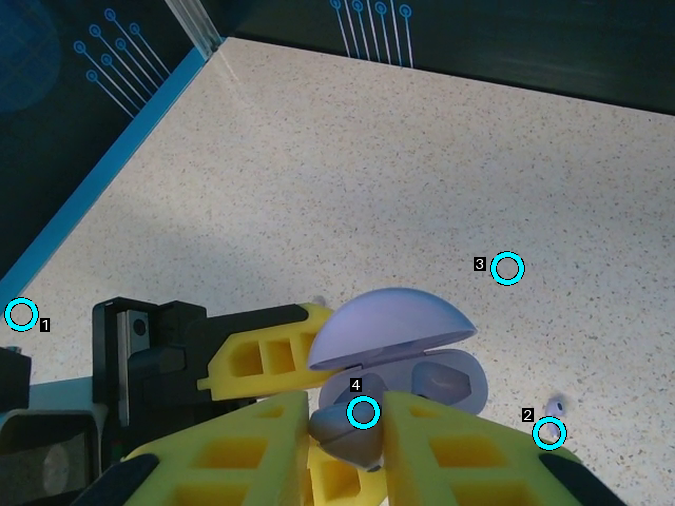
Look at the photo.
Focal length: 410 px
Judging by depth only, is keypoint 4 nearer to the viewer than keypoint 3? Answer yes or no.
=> yes
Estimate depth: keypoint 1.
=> 60.1 cm
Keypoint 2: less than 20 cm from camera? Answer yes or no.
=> no
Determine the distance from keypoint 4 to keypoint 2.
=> 35.2 cm
